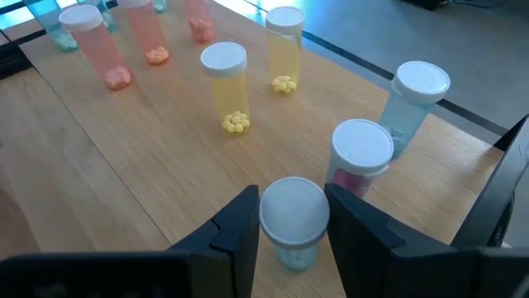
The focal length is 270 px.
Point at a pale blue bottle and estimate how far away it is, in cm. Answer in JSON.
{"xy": [421, 81], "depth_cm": 13.5}
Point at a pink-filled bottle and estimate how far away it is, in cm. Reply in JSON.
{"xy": [81, 17], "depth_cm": 18.5}
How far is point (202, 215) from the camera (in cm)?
16.2
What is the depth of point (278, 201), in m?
0.098
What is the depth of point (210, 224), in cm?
7.2
